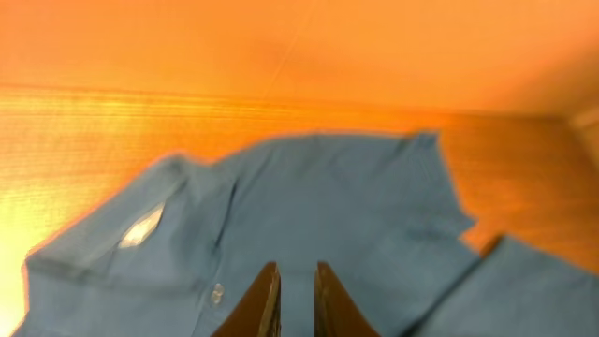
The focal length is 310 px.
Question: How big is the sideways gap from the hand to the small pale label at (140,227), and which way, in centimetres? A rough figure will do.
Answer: left 15 cm

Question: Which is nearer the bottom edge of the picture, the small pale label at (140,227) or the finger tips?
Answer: the finger tips

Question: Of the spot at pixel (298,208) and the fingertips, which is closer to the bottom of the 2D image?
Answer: the fingertips

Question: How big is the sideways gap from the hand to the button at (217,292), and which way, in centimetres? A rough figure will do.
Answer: left 8 cm

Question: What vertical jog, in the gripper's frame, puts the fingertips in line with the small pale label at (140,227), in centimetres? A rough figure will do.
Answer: down 11 cm

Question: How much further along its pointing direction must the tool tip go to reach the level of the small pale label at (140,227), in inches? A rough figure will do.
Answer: approx. 7 in

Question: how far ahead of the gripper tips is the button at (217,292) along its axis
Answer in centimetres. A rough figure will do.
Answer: approx. 14 cm

